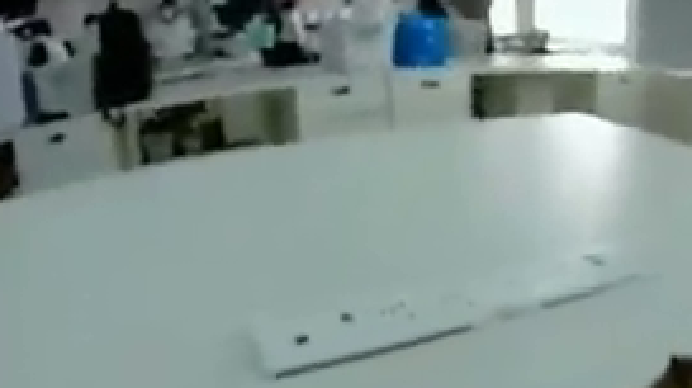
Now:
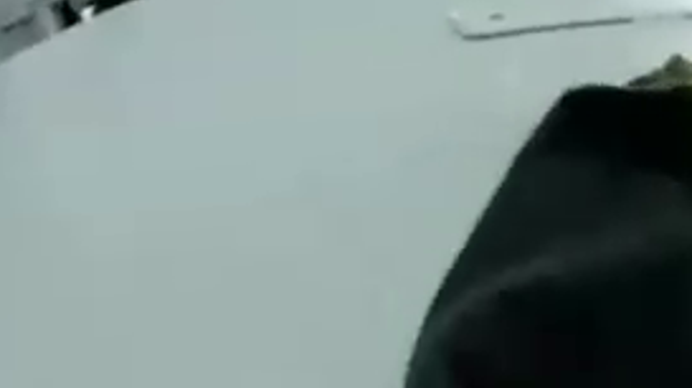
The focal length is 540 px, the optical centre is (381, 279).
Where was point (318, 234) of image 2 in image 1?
out of view
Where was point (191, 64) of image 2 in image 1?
out of view
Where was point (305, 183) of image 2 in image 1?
out of view
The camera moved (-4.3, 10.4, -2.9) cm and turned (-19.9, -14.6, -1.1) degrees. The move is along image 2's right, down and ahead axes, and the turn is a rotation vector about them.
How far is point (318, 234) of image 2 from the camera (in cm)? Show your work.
Same point in image 1: out of view, so can't triangulate
Depth: about 22.6 cm
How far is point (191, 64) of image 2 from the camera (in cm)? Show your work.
Same point in image 1: out of view, so can't triangulate
Depth: about 43.3 cm
